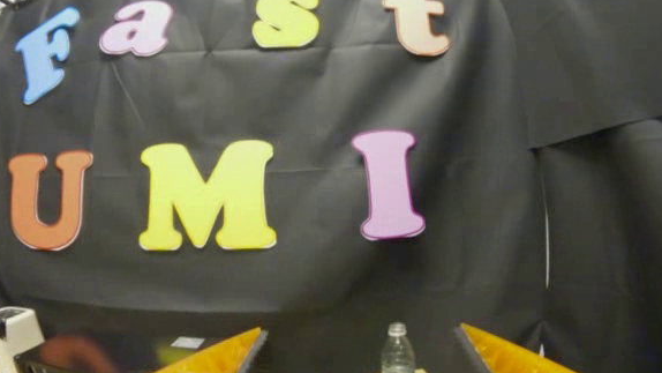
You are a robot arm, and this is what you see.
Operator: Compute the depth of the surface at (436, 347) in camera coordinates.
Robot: 82.4 cm
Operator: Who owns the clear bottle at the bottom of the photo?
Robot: I can't tell from the photo who owns the bottle.
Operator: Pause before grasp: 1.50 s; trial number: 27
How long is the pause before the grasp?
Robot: The pause before the grasp is 1.50 s.
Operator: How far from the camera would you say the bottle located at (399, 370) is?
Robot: 55.4 cm
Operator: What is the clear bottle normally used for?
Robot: It is normally used for holding a drink such as water.
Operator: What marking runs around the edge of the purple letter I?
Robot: A darker purple outline
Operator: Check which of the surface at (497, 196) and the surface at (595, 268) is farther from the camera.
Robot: The surface at (497, 196)
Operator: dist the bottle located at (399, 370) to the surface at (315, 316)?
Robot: 31.0 cm
